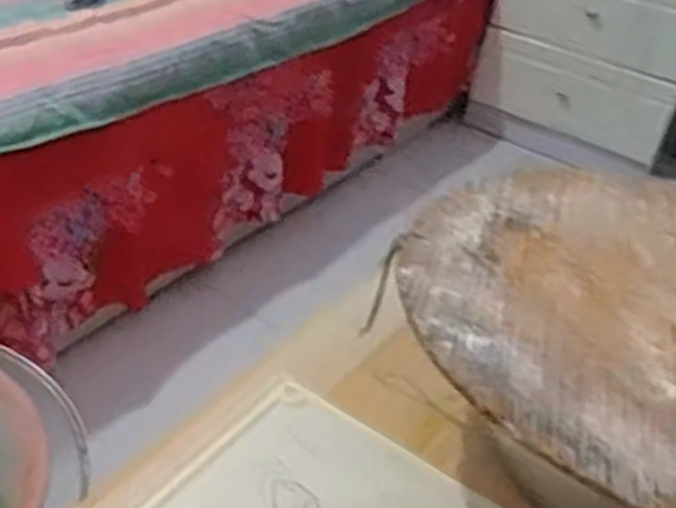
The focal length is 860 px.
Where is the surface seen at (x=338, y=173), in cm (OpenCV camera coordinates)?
(-0.8, -16.9, 183.5)

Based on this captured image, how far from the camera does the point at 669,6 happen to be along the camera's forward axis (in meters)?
1.921

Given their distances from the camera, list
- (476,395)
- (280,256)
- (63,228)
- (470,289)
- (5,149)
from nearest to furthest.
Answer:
(476,395), (470,289), (5,149), (63,228), (280,256)

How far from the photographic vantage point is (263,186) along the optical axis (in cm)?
159.5

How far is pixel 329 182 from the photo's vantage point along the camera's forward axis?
180.3 cm

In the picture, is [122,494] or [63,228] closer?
[122,494]

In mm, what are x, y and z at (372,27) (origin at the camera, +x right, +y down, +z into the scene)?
(59, -435, 1682)

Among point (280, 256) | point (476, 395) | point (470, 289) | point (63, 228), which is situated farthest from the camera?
point (280, 256)

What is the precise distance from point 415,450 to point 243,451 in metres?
0.126

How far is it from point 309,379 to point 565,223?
0.222 metres

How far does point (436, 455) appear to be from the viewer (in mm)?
649

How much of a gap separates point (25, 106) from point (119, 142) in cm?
18.6

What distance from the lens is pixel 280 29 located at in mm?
1471

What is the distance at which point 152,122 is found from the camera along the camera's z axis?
1273 mm

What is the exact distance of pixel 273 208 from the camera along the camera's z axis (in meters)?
1.636

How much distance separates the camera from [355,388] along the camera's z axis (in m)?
0.690

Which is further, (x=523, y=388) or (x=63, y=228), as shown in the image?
(x=63, y=228)

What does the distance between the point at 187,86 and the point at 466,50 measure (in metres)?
0.984

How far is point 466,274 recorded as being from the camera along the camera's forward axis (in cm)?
61.1

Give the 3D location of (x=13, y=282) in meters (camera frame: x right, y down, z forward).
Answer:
(-0.461, 0.043, 1.171)

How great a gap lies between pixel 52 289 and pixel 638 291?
2.861ft

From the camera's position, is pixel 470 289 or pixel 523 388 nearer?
pixel 523 388

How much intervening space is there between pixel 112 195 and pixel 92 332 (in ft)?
0.799
